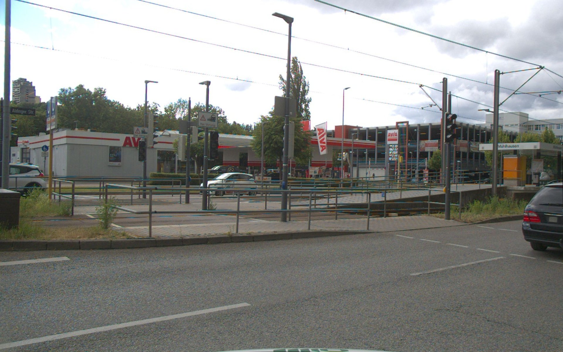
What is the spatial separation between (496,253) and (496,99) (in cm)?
1996

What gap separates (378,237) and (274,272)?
4779mm

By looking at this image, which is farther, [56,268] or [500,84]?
[500,84]

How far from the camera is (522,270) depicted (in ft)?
25.9

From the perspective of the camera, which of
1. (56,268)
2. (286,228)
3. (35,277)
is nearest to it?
(35,277)

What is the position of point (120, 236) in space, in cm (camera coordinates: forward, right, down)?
(882, -308, 113)

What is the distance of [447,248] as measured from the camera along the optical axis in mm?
9702

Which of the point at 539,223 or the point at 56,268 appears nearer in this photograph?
the point at 56,268

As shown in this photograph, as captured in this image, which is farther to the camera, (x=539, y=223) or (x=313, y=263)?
(x=539, y=223)

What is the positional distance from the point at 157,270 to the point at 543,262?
22.4 feet

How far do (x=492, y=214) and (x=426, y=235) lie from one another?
5.57m

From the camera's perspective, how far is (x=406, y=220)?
1460 centimetres

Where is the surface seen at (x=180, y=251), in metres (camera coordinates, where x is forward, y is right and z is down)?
(8.45, -1.88, 1.34)

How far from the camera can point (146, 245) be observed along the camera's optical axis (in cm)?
855

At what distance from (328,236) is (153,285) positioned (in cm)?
549

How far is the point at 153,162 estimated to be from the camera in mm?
48211

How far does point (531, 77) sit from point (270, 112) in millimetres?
23839

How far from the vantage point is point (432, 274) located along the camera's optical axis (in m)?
7.32

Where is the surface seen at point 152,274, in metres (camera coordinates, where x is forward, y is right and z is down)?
(6.70, -1.89, 1.36)

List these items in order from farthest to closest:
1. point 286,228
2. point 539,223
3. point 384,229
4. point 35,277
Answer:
point 384,229
point 286,228
point 539,223
point 35,277

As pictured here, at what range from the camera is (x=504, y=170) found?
1256 inches

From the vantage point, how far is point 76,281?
622 cm

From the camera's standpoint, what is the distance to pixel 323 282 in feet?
21.6
